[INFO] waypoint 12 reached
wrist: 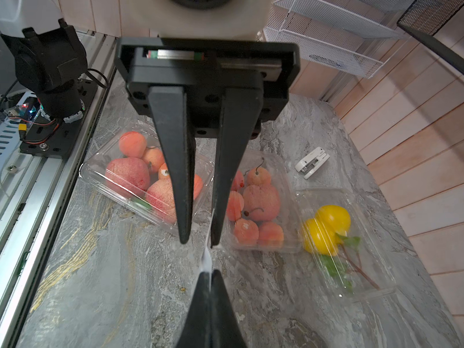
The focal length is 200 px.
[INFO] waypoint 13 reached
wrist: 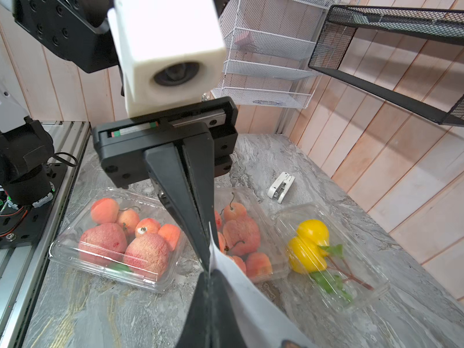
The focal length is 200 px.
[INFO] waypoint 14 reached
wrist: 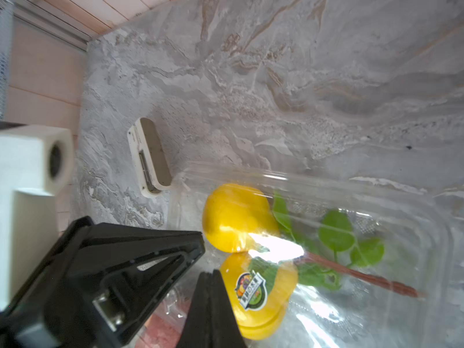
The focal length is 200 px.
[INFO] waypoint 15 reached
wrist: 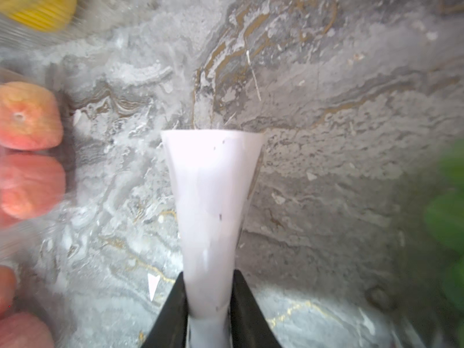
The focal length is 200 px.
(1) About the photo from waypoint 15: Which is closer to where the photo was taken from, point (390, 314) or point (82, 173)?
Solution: Point (390, 314)
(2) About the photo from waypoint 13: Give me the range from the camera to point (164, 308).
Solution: About 277 mm
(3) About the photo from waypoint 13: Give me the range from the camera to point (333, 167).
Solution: About 676 mm
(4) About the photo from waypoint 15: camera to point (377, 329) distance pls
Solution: About 103 mm
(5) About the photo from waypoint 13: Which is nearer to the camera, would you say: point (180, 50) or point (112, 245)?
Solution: Point (180, 50)
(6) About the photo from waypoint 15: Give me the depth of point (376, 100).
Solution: About 96 mm
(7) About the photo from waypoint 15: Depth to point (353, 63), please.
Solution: About 97 mm
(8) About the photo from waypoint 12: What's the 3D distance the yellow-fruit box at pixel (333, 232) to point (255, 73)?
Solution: About 330 mm
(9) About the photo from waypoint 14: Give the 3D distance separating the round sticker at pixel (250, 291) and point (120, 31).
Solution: About 454 mm
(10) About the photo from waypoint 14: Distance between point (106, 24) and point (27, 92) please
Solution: About 221 mm
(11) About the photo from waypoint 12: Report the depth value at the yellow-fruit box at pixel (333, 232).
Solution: About 358 mm
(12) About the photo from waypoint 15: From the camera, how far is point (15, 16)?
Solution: About 108 mm
